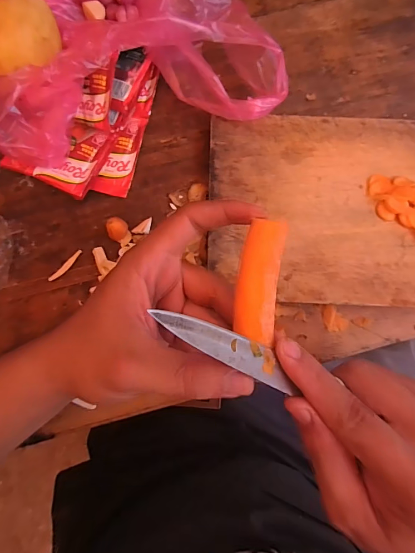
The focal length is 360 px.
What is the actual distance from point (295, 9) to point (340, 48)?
0.208ft

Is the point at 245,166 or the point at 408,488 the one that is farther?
the point at 245,166

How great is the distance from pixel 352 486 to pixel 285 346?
0.076 m

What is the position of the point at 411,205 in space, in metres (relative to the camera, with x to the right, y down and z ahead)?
(0.170, -0.063, 0.300)

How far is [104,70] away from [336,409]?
29.0 centimetres

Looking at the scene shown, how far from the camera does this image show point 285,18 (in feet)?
1.073

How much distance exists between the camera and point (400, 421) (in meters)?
0.204

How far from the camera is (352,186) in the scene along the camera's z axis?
304 mm

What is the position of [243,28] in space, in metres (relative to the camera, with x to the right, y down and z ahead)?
(0.030, -0.207, 0.267)

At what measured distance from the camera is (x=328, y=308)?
1.004 feet

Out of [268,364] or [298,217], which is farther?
[298,217]

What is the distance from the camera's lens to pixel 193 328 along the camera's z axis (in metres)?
0.175

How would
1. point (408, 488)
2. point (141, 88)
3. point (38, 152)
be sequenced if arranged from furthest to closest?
1. point (141, 88)
2. point (38, 152)
3. point (408, 488)

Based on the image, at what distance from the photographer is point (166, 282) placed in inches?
8.77

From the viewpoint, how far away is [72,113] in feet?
0.896

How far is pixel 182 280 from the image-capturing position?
22.9 centimetres

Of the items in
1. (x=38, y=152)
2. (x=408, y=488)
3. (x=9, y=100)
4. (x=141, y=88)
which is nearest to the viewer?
(x=408, y=488)

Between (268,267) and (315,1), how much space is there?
31.7cm

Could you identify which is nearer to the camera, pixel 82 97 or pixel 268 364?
pixel 268 364

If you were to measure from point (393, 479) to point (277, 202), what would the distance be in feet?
0.635

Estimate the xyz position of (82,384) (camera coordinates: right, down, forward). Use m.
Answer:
(-0.068, 0.055, 0.206)

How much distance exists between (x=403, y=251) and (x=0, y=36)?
36.1cm

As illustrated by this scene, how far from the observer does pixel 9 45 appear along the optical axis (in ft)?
0.806
